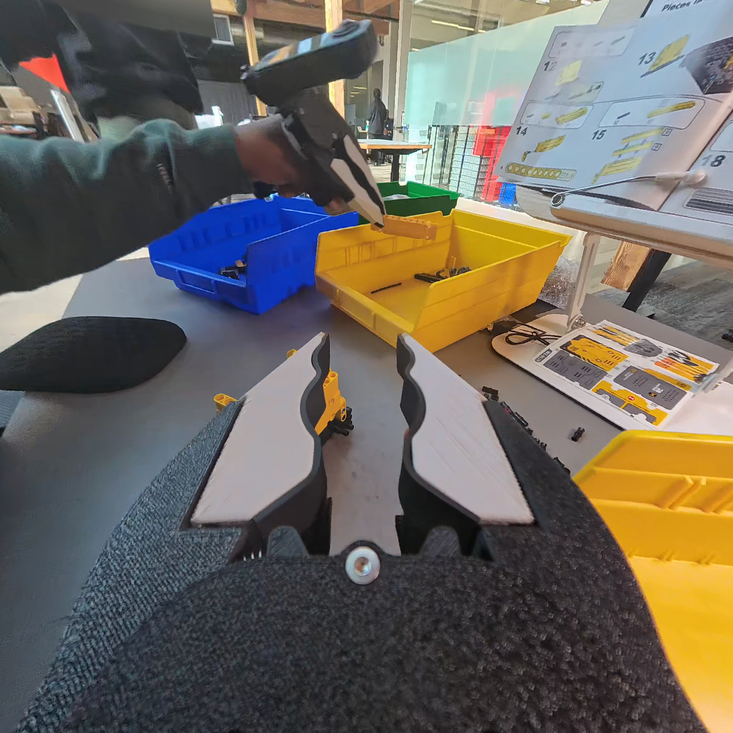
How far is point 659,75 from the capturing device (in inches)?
9.33

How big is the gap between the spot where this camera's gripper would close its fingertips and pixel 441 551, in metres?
0.11

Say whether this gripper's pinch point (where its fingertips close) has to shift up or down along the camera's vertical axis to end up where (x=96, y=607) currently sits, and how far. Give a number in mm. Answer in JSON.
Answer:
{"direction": "down", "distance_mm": 53}

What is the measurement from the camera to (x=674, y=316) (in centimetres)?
189.4

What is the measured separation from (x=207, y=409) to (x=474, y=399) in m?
0.28

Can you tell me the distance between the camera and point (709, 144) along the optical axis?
0.22m

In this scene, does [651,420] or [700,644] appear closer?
[700,644]

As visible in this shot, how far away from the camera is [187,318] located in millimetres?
437

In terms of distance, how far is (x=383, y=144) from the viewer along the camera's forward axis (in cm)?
299.4

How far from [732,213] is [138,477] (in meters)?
0.47

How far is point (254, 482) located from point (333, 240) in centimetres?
41.7

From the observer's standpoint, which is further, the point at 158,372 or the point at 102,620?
the point at 158,372

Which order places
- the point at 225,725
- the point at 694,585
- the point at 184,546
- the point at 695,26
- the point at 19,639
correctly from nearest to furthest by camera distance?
1. the point at 225,725
2. the point at 184,546
3. the point at 19,639
4. the point at 694,585
5. the point at 695,26

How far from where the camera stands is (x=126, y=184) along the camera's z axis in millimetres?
289

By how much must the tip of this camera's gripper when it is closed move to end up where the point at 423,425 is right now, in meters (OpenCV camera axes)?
(0.016, 0.031, -0.068)

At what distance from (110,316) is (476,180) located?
550.7 centimetres

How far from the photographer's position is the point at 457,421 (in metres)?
0.09

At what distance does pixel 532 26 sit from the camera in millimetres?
3437

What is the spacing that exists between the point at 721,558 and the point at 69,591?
0.40 m

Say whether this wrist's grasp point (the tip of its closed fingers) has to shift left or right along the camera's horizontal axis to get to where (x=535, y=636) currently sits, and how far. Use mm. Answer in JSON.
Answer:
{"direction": "right", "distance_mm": 24}

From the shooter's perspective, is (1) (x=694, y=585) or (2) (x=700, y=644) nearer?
(2) (x=700, y=644)

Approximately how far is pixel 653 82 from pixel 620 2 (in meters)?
0.11

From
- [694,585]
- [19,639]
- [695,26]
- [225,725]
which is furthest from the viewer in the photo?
[695,26]

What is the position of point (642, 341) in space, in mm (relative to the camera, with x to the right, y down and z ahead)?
(357, -32, 398)

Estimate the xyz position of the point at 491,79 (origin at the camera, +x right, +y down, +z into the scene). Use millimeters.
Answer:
(1616, -3697, 3963)

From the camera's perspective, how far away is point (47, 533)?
0.677ft

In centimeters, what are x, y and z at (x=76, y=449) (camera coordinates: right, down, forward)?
(-24.5, 7.0, 25.9)
